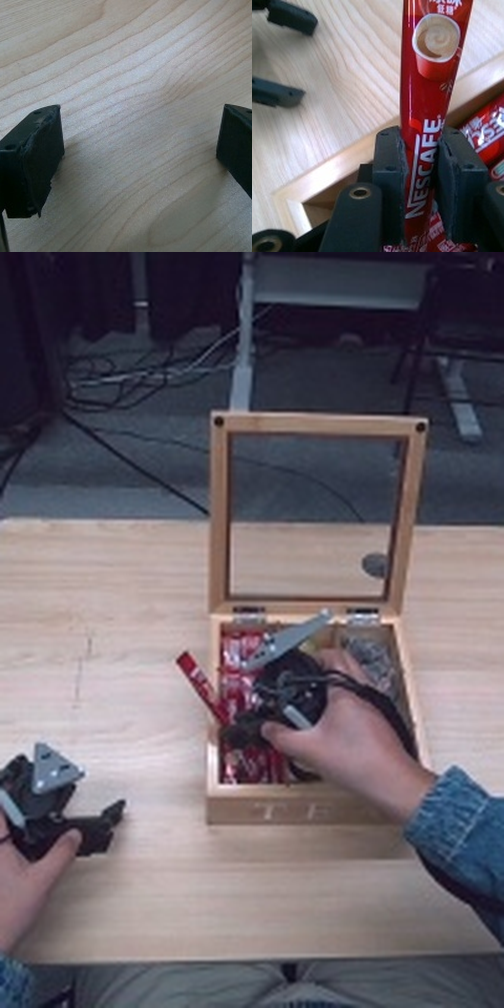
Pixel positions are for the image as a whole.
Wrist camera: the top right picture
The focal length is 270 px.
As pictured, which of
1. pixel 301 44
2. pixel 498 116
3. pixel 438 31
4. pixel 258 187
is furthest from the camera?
pixel 301 44

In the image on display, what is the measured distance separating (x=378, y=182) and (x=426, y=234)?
0.037 m

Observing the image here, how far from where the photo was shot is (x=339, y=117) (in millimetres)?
216

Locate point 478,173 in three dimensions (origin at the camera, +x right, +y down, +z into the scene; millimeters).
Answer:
(27, 13, 70)

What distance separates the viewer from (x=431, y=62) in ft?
0.243

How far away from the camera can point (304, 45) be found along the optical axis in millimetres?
254

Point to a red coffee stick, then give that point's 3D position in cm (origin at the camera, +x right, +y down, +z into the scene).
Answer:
(432, 73), at (1.5, -1.5, 7.5)

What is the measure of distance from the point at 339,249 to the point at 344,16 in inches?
9.51

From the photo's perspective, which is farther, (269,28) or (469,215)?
(269,28)

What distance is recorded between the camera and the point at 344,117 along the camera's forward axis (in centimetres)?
21.5

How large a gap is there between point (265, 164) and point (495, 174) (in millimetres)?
173

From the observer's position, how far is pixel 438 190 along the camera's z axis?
86 mm

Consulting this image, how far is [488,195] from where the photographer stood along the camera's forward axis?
66mm

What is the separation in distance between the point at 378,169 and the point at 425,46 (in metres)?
0.036

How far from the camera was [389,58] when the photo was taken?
0.740 ft

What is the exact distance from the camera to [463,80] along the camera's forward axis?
0.394 ft

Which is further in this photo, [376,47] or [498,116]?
[376,47]

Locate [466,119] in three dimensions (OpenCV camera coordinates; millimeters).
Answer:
(43, -3, 129)
